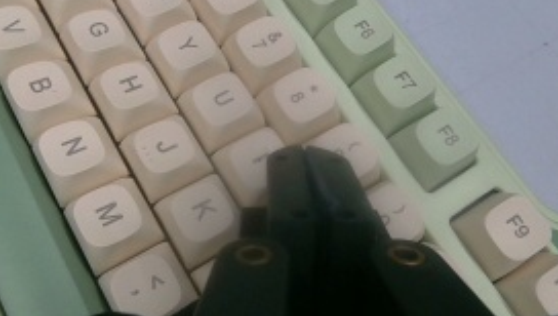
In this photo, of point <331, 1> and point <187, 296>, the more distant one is point <331, 1>.
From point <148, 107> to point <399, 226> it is 2.7 in.
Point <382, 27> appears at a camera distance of 5.1 in.
